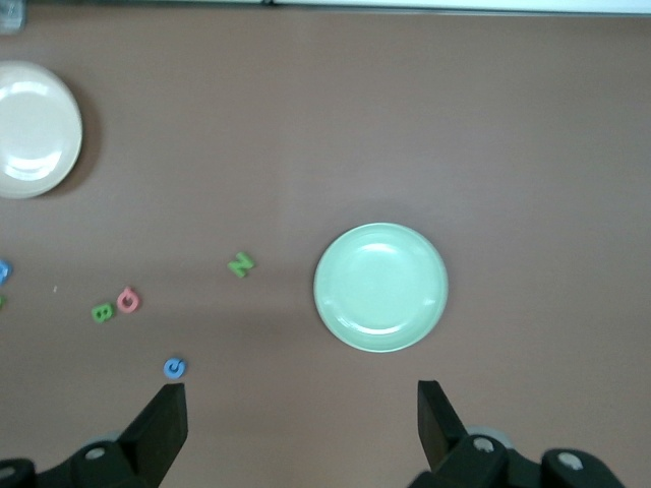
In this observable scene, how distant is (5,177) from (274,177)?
0.42 metres

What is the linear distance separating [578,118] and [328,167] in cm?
39.4

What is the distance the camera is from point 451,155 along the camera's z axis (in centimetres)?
60.9

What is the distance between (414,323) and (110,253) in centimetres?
49.5

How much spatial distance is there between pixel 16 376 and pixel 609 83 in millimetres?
1051

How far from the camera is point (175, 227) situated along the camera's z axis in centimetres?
62.2

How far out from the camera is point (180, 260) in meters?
0.62

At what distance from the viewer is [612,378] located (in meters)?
0.62

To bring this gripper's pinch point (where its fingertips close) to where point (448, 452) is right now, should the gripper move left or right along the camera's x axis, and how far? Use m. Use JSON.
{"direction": "right", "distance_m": 0.045}

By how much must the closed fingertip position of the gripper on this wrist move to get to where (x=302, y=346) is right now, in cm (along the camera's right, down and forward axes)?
(-3.0, 10.0, 46.3)

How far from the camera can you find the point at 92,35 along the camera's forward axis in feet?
2.01

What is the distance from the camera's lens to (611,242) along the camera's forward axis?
609 mm

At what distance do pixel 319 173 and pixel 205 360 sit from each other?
0.35 metres

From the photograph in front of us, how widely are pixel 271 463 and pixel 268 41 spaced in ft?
2.21

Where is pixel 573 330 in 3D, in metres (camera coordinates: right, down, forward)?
(0.387, 0.135, 0.616)

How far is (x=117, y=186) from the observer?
62.2cm

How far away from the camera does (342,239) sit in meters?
0.60

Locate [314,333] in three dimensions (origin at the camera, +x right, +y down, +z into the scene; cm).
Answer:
(-2.1, 14.0, 62.6)

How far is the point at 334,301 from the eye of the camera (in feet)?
2.02

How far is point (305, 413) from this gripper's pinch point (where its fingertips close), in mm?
513

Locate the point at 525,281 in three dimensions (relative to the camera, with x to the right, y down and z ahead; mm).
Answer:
(310, 56, 614)

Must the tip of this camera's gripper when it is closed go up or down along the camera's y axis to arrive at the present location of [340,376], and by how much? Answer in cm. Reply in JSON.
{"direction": "down", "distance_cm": 15.0}
